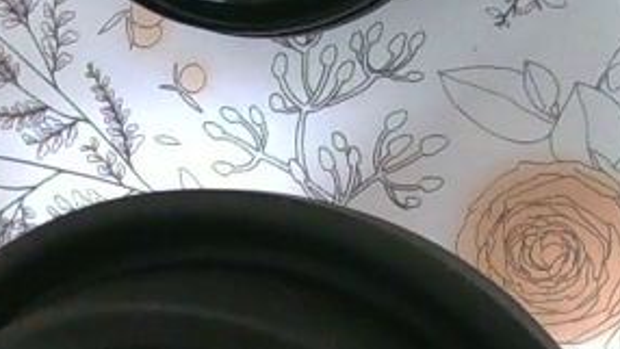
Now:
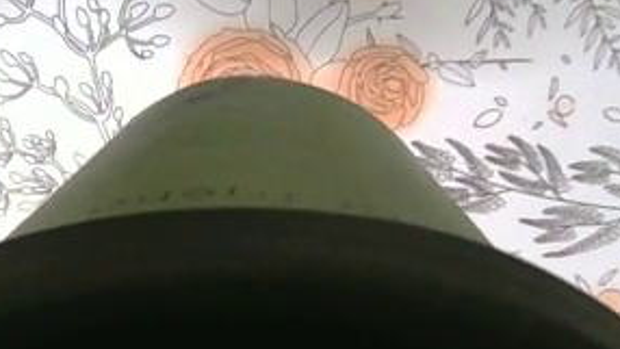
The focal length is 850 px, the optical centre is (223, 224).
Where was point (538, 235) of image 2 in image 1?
out of view
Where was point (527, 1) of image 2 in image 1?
out of view
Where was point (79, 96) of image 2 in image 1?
hidden
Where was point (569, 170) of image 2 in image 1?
out of view
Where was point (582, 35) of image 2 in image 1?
out of view
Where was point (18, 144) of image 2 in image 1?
hidden
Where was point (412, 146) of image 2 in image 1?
out of view
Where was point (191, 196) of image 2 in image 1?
moved
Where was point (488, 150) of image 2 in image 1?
out of view
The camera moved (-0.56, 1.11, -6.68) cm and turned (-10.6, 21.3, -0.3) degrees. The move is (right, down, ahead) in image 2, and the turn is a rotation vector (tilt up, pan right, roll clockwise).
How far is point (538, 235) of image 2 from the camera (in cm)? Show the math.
Match in image 1: out of view, so can't triangulate
Estimated depth ≈ 26.7 cm
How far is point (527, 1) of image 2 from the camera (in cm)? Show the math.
Match in image 1: out of view, so can't triangulate
Estimated depth ≈ 25.0 cm
